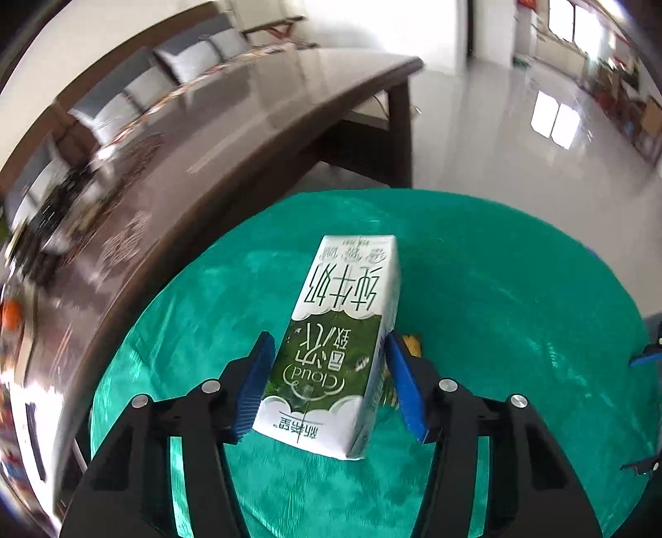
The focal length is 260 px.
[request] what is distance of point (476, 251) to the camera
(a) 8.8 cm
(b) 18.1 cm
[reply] b
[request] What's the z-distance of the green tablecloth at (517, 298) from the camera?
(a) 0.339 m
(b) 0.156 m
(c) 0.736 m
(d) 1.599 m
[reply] b
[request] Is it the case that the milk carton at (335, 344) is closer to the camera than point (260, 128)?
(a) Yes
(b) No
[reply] a
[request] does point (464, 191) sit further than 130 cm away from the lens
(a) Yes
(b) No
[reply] b
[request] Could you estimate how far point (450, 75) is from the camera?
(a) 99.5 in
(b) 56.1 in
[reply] b
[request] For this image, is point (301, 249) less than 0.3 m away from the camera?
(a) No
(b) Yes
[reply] b
